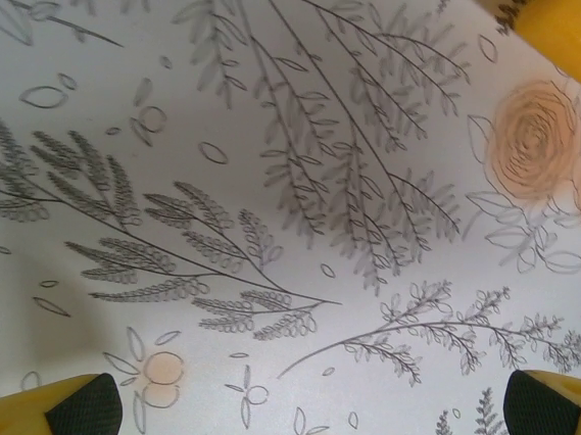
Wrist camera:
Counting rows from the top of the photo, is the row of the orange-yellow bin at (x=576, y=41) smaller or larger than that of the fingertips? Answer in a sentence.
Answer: The row number is smaller for the orange-yellow bin at (x=576, y=41).
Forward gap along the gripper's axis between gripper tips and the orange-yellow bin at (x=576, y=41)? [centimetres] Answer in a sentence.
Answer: Depth-wise, along the approach, the orange-yellow bin at (x=576, y=41) lies in front of the fingers by 4.2 centimetres.
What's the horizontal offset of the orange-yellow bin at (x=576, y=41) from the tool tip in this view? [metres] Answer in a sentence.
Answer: Centering the tool tip on the orange-yellow bin at (x=576, y=41) calls for a sideways translation of 0.067 metres to the right.
